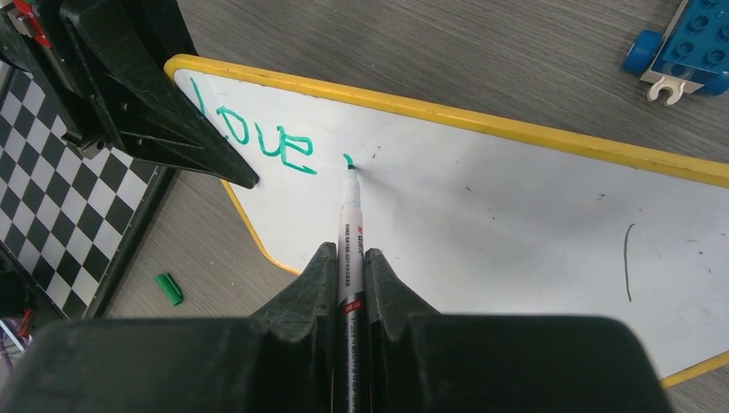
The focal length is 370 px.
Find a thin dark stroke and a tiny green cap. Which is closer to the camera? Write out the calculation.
Thin dark stroke: pixel (634, 223), depth ≈ 14.0 cm
Tiny green cap: pixel (165, 283), depth ≈ 42.0 cm
Depths: 14.0 < 42.0
Closer to the camera: thin dark stroke
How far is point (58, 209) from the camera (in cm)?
46.4
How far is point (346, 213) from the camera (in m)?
0.154
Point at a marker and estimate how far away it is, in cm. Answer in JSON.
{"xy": [350, 337], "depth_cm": 10.3}
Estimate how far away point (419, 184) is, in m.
0.177
